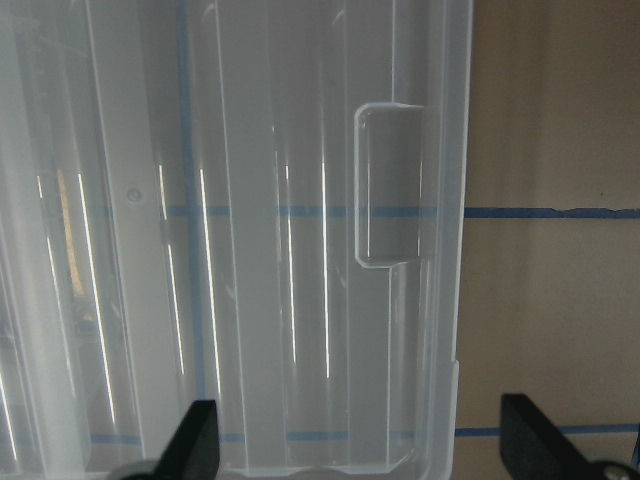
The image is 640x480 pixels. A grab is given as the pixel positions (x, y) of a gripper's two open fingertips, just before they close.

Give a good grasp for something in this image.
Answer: [[66, 430], [103, 426]]

